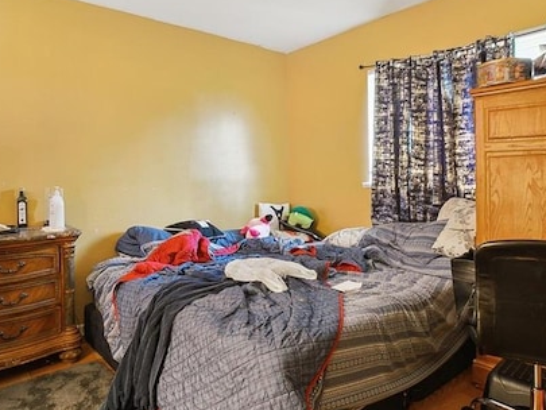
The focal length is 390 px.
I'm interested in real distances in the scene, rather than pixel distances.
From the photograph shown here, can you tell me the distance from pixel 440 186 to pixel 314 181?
145 cm

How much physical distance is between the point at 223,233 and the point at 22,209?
1.54 metres

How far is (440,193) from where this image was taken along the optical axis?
9.92 ft

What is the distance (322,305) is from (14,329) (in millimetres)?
1927

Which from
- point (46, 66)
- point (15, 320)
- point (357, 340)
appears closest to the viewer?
point (357, 340)

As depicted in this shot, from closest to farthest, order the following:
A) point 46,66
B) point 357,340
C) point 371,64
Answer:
point 357,340
point 46,66
point 371,64

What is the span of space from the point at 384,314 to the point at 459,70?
2030mm

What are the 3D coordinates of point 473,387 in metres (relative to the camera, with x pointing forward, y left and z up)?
(2.26, -1.14, -1.03)

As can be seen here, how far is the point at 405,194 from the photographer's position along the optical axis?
324cm

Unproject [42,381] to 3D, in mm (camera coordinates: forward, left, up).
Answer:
(2372, 1378, -1045)

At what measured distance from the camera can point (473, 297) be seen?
66.3 inches

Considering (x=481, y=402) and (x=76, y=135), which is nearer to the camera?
(x=481, y=402)

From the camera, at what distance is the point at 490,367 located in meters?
2.20

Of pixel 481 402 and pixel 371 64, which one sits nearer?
pixel 481 402

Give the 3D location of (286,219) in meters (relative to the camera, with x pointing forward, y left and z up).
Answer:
(4.20, -0.15, -0.14)

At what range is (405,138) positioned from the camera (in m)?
3.22

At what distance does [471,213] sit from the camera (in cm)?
261

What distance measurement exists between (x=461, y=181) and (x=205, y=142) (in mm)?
2283

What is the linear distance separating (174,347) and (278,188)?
9.26 feet

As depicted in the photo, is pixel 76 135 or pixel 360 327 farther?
pixel 76 135

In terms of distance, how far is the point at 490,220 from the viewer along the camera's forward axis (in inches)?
84.7

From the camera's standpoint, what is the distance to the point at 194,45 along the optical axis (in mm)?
3606

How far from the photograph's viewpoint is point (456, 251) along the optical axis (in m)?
2.53
